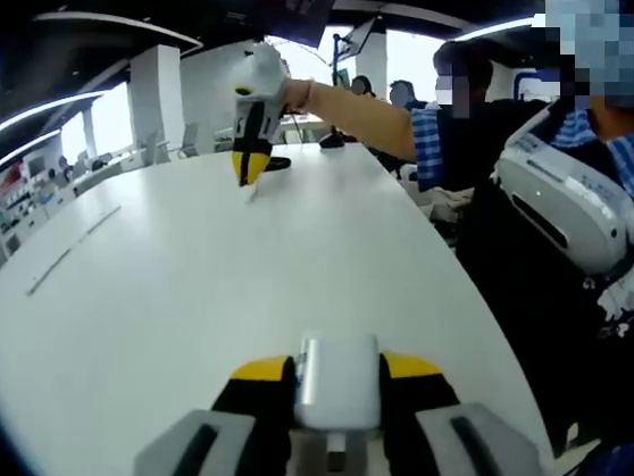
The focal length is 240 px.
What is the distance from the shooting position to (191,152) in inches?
119.66

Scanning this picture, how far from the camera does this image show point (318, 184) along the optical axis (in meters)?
0.383

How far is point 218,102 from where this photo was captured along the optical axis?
4.223m

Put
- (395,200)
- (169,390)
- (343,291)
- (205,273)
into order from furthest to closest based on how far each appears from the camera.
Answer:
1. (395,200)
2. (205,273)
3. (343,291)
4. (169,390)

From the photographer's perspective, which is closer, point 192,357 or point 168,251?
point 192,357

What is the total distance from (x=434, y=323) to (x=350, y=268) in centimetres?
8.3

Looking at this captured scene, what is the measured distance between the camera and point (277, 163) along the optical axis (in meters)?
0.493

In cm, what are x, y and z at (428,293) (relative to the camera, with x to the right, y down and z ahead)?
(8.4, 4.2, 16.4)

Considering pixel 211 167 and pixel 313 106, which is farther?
pixel 211 167

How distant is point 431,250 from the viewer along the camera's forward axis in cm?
21.1

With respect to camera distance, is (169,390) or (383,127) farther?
(383,127)

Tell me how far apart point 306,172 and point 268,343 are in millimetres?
375

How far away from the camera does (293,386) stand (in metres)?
0.084

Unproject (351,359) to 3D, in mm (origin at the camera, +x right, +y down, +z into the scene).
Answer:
(13, 49, 87)

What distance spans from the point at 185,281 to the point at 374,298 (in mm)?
161

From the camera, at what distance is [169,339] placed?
5.32 inches

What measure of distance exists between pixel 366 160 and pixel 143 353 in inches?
21.29

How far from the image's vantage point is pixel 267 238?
246 mm

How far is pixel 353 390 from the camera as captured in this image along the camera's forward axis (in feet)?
0.244

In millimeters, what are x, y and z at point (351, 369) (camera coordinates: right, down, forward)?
(13, 51, 82)

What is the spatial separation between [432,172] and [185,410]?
0.421 m

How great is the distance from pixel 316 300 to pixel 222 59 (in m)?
5.646

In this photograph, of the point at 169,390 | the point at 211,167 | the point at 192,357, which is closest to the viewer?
the point at 169,390
